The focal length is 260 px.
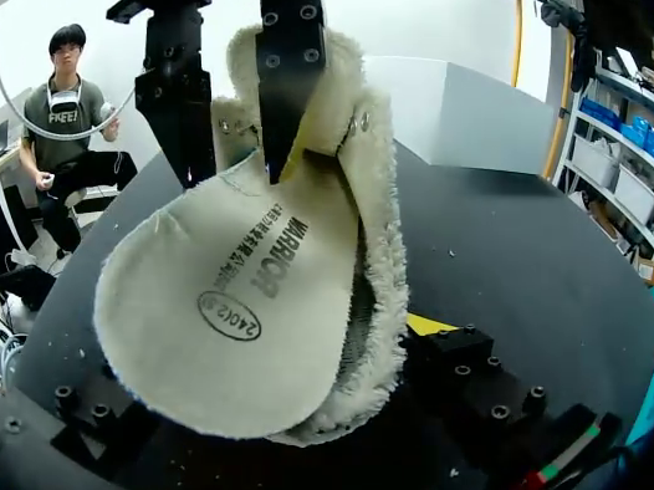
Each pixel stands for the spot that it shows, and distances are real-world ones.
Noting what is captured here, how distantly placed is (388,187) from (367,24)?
4.856 ft

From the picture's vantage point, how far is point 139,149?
1270mm

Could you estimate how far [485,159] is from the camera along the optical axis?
13.05 inches

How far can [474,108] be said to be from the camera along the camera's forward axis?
274 mm

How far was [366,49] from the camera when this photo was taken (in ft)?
3.67

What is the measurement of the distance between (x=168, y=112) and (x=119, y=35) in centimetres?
171.4

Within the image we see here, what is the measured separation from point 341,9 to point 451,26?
0.68 m

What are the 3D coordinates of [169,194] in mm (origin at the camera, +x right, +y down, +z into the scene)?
(-152, -47, 218)

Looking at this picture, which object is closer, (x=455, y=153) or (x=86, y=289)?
(x=86, y=289)

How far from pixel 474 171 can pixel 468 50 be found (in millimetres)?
1469

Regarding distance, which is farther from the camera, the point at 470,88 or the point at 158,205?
the point at 470,88

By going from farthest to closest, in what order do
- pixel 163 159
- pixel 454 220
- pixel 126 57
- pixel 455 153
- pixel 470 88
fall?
1. pixel 126 57
2. pixel 455 153
3. pixel 163 159
4. pixel 470 88
5. pixel 454 220

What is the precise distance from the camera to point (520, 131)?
30.8cm

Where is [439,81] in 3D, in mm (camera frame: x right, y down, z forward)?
(145, -197, 256)

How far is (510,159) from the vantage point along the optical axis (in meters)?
0.34

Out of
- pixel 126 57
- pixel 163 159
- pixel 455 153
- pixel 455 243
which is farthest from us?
pixel 126 57

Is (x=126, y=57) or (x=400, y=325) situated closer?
(x=400, y=325)

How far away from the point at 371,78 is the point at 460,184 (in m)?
0.31

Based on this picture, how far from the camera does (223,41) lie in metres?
0.96

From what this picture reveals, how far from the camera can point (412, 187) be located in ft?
0.86

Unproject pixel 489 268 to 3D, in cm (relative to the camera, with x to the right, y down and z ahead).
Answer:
(12.4, 2.0, 17.2)

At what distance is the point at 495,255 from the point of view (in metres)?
0.18

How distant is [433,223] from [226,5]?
1449 mm
